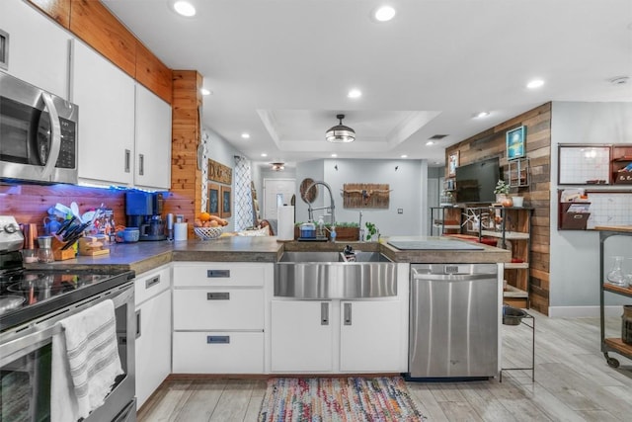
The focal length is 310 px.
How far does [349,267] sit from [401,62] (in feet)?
6.02

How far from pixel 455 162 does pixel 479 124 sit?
59.2 inches

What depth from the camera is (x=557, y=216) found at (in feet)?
11.8

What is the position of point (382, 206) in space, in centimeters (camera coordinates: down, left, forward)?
(-12, -165, 772)

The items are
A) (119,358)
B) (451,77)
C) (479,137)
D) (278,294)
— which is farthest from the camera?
(479,137)

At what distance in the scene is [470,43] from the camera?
2.36m

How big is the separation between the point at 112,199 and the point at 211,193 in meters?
2.53

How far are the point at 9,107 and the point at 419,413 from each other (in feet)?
8.29

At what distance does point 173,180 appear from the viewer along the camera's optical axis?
280 centimetres

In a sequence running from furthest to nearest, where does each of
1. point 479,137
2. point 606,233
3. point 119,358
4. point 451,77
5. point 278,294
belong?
point 479,137
point 451,77
point 606,233
point 278,294
point 119,358

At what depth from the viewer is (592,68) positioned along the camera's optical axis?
278 centimetres

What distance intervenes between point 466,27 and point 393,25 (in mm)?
512

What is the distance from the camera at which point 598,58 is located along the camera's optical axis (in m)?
2.60

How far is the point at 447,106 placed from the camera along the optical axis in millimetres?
3834

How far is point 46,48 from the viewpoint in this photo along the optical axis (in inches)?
59.1

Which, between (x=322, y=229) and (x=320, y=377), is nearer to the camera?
(x=320, y=377)

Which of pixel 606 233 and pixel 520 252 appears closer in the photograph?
pixel 606 233

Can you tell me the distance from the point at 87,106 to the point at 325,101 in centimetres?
248

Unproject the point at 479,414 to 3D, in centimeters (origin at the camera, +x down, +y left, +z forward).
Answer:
(120, -96, 184)

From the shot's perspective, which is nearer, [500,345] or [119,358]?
[119,358]

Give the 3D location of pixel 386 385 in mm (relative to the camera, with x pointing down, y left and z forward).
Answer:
(1177, -476, 2104)

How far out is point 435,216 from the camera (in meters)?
9.01

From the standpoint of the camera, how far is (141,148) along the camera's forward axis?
2326mm
